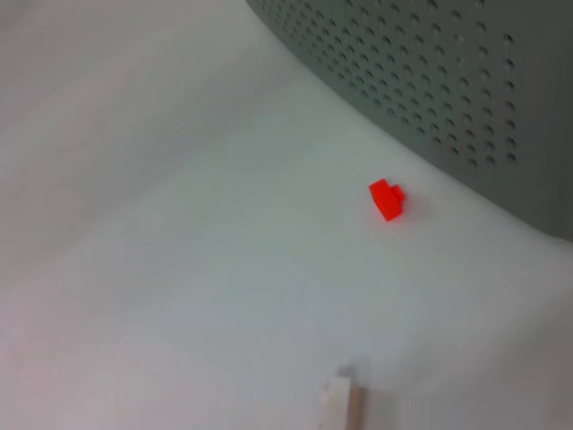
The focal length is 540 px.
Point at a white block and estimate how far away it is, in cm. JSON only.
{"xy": [342, 402], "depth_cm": 24.0}
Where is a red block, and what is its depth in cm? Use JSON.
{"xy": [388, 200], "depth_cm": 28.0}
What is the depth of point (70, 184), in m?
0.393
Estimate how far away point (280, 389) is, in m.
0.266
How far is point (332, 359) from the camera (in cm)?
26.4
